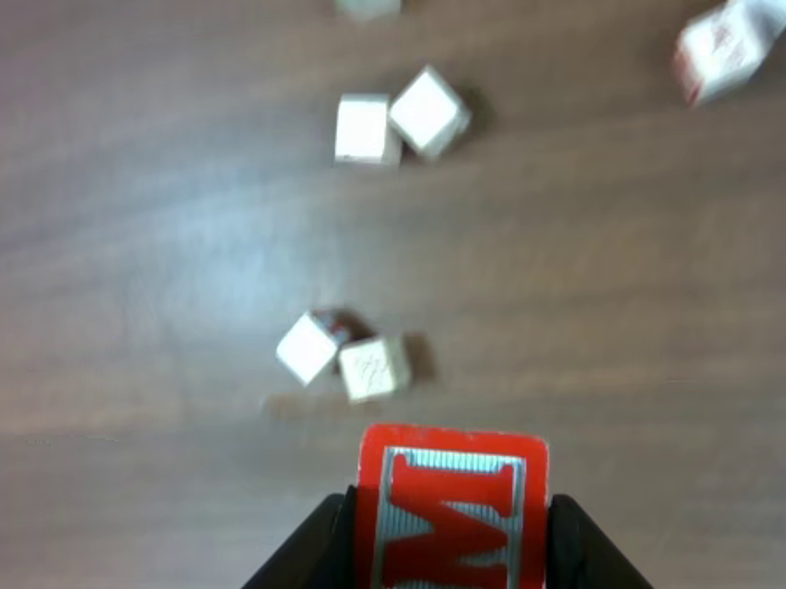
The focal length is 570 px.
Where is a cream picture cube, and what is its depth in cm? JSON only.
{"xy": [430, 116], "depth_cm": 30.9}
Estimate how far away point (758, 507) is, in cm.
31.2
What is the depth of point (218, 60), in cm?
36.9
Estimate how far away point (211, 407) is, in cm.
39.4
